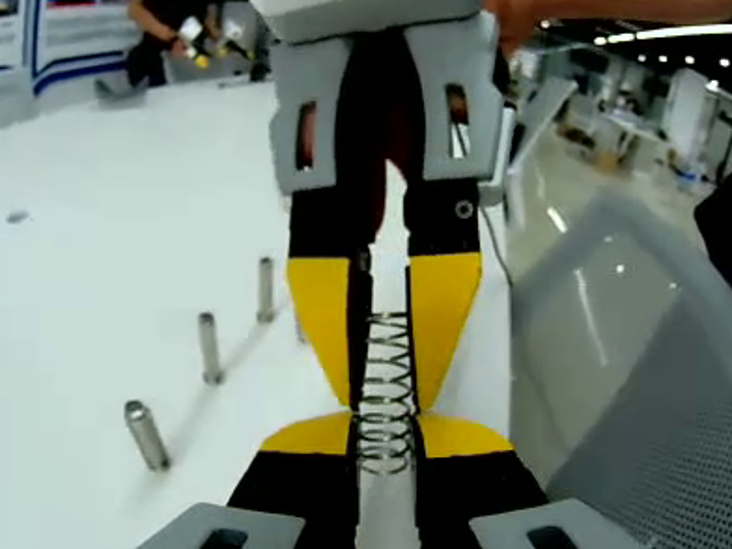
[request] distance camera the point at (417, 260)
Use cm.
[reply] about 11 cm
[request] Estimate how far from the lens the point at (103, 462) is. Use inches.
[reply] about 7 in
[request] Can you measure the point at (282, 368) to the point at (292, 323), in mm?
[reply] about 52 mm
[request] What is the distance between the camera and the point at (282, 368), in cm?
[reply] about 29 cm
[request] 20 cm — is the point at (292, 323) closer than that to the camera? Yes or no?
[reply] no
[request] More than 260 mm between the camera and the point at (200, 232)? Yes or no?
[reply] yes
